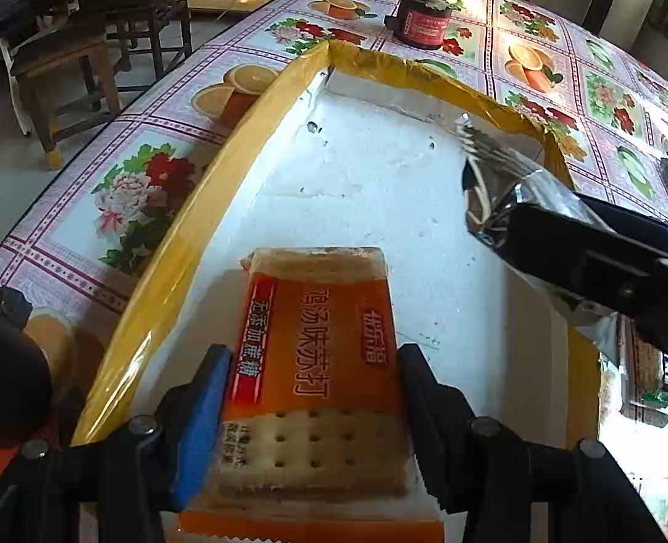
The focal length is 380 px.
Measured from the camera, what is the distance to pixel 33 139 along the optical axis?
3.866 ft

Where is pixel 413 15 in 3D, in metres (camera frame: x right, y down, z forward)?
(0.087, -0.263, 0.323)

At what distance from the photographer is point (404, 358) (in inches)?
4.33

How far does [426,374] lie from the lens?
0.331 ft

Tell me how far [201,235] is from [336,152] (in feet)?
0.379

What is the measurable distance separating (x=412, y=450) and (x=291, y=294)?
0.069m

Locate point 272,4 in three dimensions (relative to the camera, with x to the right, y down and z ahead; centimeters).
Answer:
(-7.0, -32.3, 37.3)

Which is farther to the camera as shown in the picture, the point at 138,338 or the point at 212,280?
the point at 212,280

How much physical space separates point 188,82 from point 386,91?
5.94 inches

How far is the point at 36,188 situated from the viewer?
1058 mm

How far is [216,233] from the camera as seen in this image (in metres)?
0.162

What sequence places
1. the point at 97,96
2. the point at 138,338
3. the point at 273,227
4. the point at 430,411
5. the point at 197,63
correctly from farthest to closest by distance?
the point at 97,96
the point at 197,63
the point at 273,227
the point at 138,338
the point at 430,411

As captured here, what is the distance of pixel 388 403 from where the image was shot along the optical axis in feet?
0.341

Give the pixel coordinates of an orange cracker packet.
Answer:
[316,345]

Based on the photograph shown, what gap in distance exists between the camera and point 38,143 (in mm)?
1166

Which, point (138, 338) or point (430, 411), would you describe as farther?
point (138, 338)

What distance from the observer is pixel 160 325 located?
0.416 ft

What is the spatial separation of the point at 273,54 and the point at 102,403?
0.301 m
